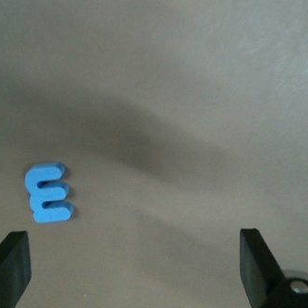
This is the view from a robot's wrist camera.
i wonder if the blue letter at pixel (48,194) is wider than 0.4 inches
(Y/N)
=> Y
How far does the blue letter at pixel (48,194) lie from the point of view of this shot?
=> 0.220 metres
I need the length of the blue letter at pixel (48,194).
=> 0.038 metres
